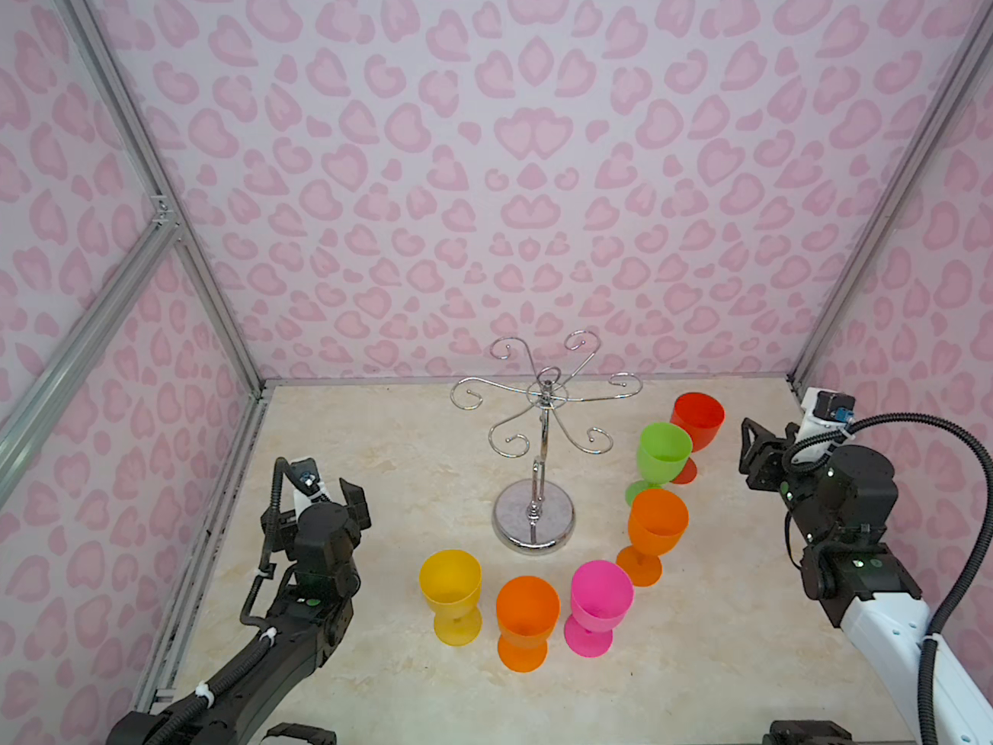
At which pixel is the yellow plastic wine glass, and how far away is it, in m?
(452, 587), 0.832 m
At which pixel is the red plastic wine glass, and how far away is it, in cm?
(702, 414), 95.7 cm
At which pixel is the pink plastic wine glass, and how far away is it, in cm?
(602, 595), 78.4 cm
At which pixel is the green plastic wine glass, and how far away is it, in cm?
(665, 449), 96.8 cm
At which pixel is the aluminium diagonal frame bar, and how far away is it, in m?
(161, 232), 0.899 m
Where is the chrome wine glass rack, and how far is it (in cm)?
(536, 515), 99.7 cm
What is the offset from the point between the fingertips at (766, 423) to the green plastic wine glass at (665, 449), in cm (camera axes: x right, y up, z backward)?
-8.1, -4.2, -19.0
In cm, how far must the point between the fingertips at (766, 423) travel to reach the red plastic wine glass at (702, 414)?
18.1
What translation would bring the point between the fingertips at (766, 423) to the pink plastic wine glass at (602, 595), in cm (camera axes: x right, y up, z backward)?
-22.3, -23.6, -0.6
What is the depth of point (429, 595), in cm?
75.0
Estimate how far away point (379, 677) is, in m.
0.844
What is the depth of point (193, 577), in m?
0.993
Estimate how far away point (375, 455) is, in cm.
111.2
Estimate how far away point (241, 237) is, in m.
1.005
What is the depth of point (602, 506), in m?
1.031
